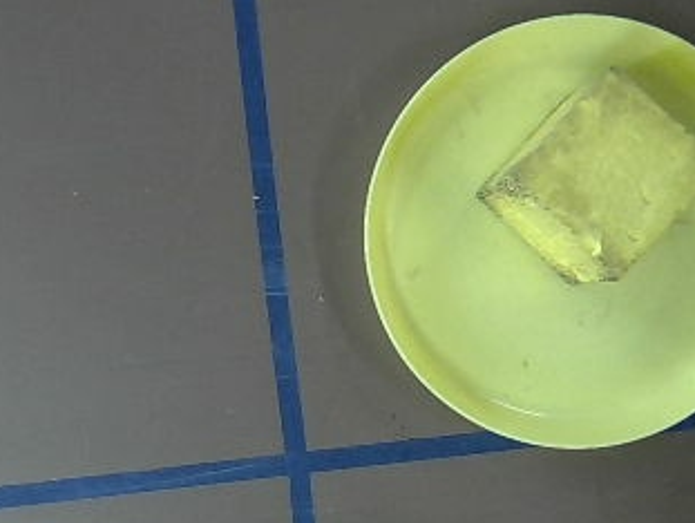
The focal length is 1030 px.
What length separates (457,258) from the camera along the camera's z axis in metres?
0.462

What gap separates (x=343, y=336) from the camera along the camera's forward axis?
461mm

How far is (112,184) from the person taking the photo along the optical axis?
1.485 feet

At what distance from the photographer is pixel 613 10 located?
0.473m

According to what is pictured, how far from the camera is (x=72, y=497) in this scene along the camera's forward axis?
450 mm

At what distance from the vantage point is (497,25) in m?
0.468

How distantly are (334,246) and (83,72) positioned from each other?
0.436 ft

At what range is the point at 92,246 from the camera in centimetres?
45.1

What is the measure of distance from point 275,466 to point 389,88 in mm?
175

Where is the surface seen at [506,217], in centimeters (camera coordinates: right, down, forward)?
(6.9, -1.9, 45.9)

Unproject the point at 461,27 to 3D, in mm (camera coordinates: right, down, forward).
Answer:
(49, -101, 467)

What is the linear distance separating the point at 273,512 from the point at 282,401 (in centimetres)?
5.1

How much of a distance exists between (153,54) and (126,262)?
0.091 metres

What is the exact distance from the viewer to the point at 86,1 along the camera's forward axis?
0.452 metres

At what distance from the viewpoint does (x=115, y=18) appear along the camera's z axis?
1.487 ft

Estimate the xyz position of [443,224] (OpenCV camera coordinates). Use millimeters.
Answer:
(42, -16, 462)

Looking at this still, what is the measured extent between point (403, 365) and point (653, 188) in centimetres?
13.3

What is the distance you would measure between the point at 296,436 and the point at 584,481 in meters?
0.133
